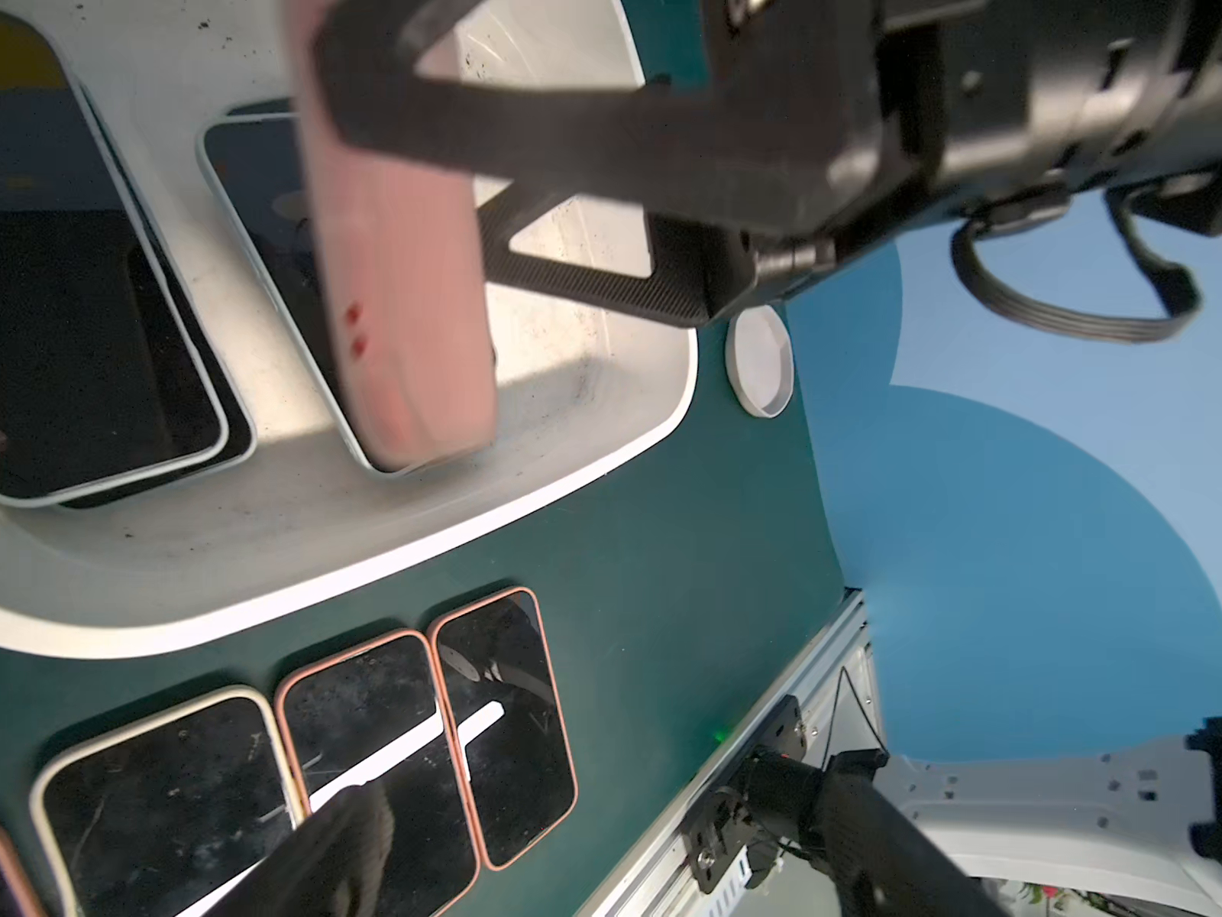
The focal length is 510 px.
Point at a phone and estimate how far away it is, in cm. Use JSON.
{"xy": [498, 685], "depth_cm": 31.4}
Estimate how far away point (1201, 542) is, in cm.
45.8
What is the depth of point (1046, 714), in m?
0.583
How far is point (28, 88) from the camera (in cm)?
17.8
